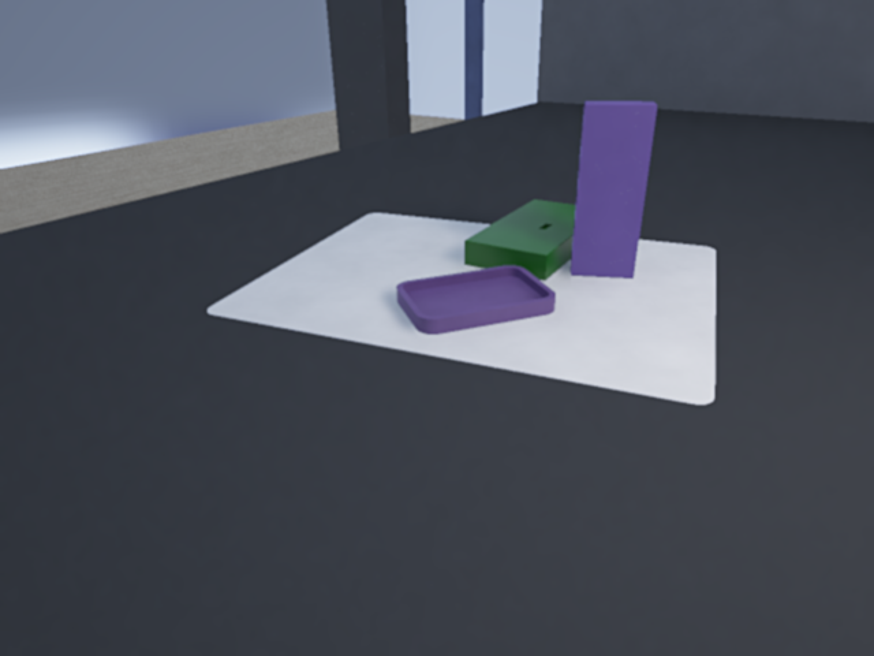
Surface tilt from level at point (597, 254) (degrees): 90
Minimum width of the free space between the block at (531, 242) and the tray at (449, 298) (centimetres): 0.9
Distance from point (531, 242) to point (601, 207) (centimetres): 7.1
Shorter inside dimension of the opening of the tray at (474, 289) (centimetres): 6.9
